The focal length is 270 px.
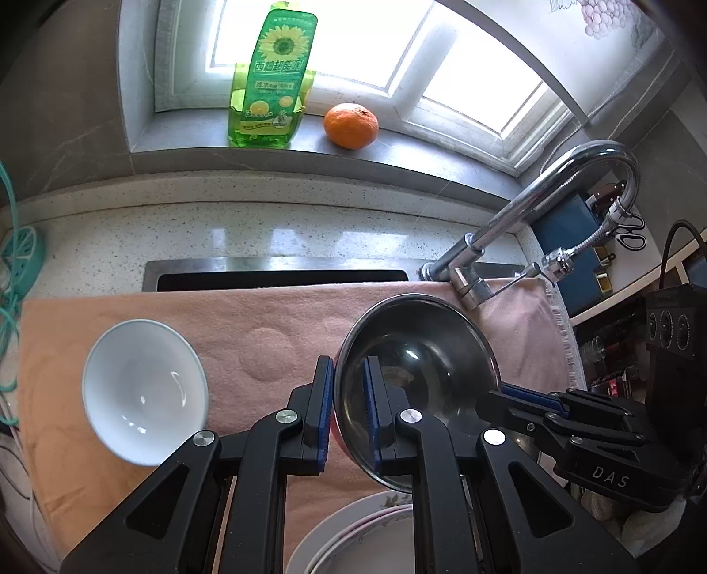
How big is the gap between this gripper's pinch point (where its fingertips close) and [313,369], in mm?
132

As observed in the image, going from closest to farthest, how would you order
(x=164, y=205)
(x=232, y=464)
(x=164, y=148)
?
(x=232, y=464)
(x=164, y=148)
(x=164, y=205)

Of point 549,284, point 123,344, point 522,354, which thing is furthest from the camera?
point 549,284

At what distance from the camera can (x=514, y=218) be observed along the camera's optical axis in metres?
0.259

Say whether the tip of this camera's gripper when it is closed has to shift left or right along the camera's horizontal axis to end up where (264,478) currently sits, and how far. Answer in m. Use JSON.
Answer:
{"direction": "left", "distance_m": 0.020}

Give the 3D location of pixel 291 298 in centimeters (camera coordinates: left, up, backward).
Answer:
(5.9, -0.6, -27.8)

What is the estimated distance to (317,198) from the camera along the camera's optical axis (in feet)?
1.250

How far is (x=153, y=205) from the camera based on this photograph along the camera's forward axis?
11.72 inches

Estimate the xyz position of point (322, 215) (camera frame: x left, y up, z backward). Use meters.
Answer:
(0.039, 0.114, -0.389)

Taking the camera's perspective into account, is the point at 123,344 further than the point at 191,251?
No

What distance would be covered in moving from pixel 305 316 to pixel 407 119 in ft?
1.286

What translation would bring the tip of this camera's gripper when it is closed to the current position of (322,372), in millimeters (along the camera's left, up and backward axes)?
(10, 3, 26)

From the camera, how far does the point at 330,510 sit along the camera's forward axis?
19.6 cm

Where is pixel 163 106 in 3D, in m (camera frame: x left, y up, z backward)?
(0.278, 0.279, -0.262)

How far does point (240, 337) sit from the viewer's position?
0.244m

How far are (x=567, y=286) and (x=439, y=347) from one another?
1.787 ft

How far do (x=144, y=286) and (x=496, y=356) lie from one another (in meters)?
0.469

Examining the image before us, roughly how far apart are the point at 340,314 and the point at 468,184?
347mm

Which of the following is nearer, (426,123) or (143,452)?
(143,452)

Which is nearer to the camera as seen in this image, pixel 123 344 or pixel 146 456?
pixel 146 456

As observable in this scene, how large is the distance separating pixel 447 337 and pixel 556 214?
0.604 meters

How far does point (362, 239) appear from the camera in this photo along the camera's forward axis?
39.6 cm

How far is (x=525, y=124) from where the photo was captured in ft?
1.504

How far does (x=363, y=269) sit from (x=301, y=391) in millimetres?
284

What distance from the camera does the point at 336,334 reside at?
279 millimetres

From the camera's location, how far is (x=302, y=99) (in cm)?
24.6

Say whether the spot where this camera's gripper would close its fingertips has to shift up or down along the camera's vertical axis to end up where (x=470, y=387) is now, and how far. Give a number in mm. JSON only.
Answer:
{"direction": "down", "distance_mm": 27}
